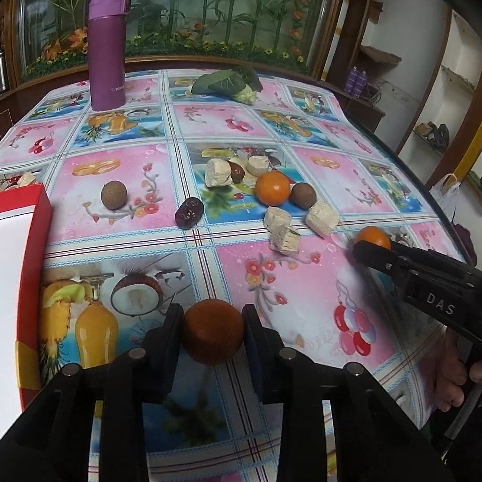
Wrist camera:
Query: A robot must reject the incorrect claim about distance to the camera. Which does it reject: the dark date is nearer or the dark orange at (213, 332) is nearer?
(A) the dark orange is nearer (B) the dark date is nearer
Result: B
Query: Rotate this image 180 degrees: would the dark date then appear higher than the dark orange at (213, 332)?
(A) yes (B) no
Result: B
